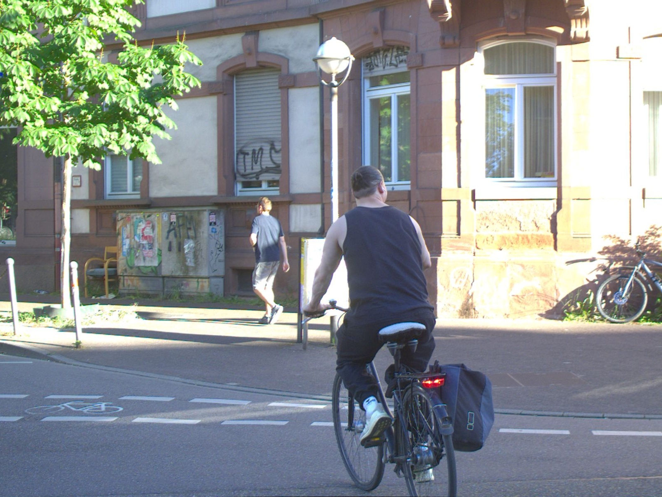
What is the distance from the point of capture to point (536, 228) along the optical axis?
19.0 metres

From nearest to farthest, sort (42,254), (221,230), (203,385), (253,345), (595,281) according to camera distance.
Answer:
1. (203,385)
2. (253,345)
3. (595,281)
4. (221,230)
5. (42,254)

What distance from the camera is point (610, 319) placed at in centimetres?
1852

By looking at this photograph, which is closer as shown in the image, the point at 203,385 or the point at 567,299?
the point at 203,385

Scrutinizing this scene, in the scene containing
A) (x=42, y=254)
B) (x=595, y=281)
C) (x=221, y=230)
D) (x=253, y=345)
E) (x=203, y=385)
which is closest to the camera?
(x=203, y=385)

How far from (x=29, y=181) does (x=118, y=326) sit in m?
13.7

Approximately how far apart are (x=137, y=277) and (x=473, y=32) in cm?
821

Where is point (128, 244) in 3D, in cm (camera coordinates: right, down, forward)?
(-362, -6, 2528)

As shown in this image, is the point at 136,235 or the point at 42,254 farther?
the point at 42,254

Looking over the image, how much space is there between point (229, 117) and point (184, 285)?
2.88 m

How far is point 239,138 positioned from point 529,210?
6201 mm

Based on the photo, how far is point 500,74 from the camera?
19.6m

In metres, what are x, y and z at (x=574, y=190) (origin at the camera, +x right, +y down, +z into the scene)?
(3.24, -0.76, 18.84)

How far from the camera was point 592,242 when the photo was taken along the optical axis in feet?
61.7

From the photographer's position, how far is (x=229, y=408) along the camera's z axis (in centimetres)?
1243

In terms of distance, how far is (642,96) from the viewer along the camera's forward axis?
739 inches

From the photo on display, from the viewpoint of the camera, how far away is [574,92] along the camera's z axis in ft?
61.7

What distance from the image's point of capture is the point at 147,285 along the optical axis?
24.2 m

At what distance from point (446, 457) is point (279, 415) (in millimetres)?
5231

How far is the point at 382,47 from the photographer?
2067cm

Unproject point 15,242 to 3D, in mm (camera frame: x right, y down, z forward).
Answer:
(-7114, -139, 31921)

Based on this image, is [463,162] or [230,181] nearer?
[463,162]

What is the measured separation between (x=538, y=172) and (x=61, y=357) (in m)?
6.95
